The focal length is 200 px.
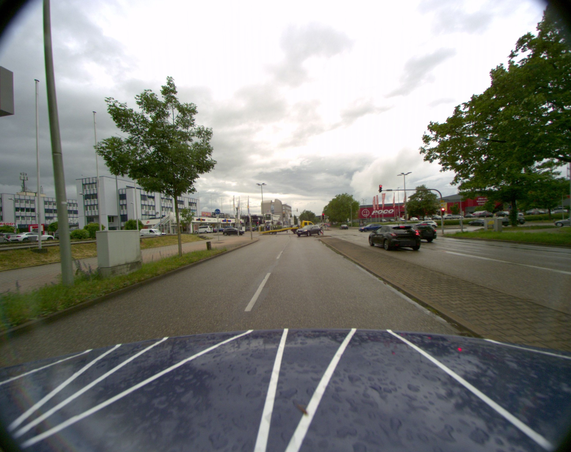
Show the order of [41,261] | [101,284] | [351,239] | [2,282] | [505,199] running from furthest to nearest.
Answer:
[505,199] > [351,239] > [41,261] > [2,282] > [101,284]

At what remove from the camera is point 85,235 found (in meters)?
15.6

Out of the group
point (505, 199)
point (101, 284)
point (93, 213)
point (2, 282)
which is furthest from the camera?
point (93, 213)

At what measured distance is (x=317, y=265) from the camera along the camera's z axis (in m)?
8.40

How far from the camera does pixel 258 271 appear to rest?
759 centimetres

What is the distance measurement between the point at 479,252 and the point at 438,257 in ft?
9.89

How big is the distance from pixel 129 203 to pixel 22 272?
2449 inches

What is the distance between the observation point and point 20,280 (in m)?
6.78

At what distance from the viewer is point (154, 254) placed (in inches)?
491

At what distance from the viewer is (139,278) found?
609 centimetres

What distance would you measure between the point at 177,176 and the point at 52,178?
3735mm

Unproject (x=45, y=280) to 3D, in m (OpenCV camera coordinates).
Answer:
(-7.94, 1.73, 6.62)

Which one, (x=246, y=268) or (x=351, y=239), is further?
(x=351, y=239)

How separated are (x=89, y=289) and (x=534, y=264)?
1411cm

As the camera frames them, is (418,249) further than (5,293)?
Yes

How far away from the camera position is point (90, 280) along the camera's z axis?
17.8 ft

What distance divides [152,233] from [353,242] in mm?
32961

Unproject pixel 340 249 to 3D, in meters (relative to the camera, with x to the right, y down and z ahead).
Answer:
(3.42, 1.34, 12.75)

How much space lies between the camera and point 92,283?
17.4 feet

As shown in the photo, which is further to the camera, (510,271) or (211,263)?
(211,263)

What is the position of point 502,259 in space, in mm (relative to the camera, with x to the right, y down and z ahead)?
(9070, 1309, 8412)

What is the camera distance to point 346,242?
17.4 m

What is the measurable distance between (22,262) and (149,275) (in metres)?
7.65
